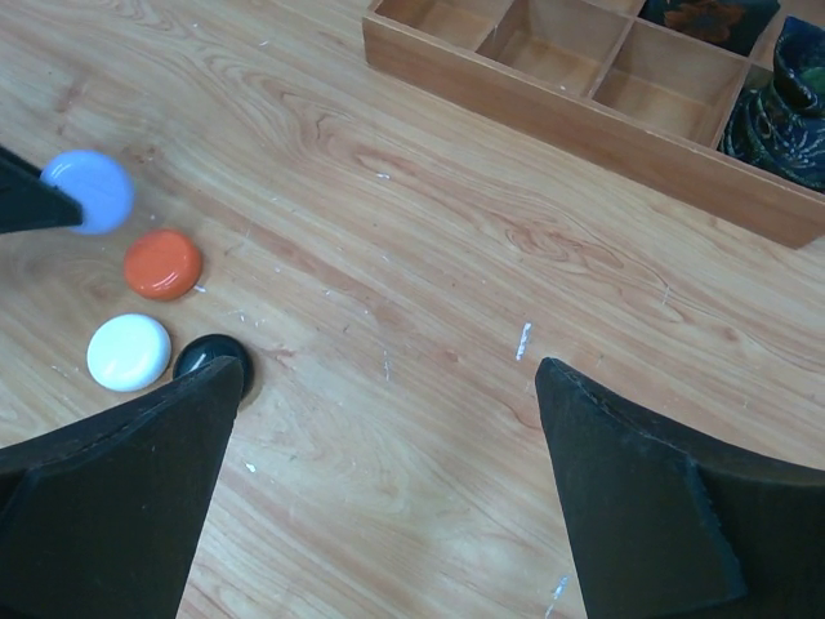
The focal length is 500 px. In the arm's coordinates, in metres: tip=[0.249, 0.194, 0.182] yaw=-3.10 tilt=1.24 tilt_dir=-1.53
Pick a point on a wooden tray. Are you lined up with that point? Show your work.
Wooden tray: pixel (616, 89)
Spot straight below the gripper: (401, 438)
Offset right in the image ≈ 0.166 m
Offset up in the image ≈ 0.259 m
Image right, in the arm's axes = (cos(yaw), sin(yaw)) = (cos(-3.10), sin(-3.10)) = (-0.999, -0.042)
Image up, in the arm's axes = (-sin(yaw), cos(yaw)) = (0.042, -0.999)
Move = offset right × image right + offset up × image up = 0.166 × (-0.999, -0.042) + 0.259 × (0.042, -0.999) = (-0.155, -0.266) m
Goal = tip + move = (0.249, 0.194) + (-0.155, -0.266) = (0.094, -0.072) m
Distance to move = √((-0.155)² + (-0.266)²) = 0.308 m
Lined up (within 0.02 m)? 0.308 ≥ 0.02, so no
